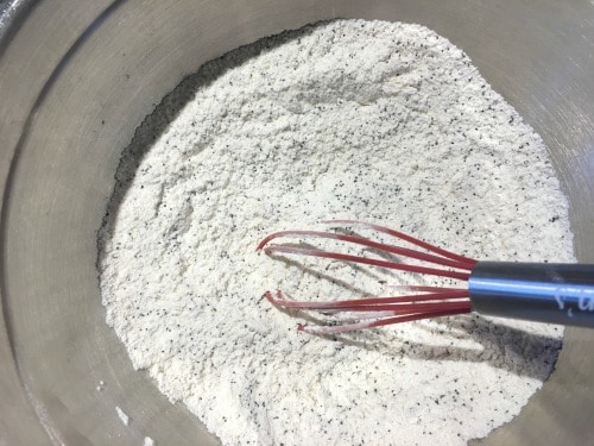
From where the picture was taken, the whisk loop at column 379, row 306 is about 40.3 centimeters away.
